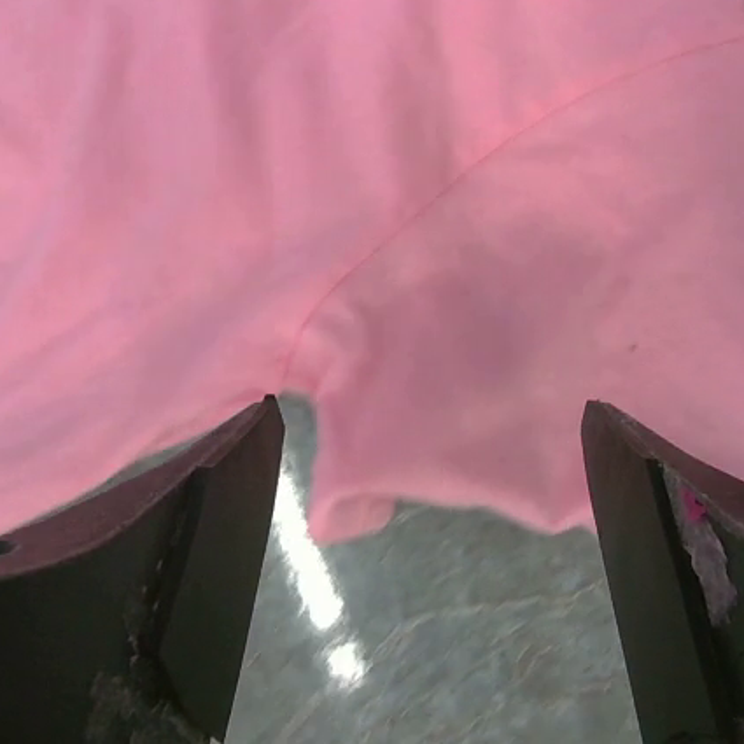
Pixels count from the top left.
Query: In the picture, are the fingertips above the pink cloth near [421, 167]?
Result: no
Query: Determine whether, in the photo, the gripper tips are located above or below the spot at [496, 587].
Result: above
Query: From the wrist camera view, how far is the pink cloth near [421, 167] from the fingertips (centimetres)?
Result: 11.4 cm
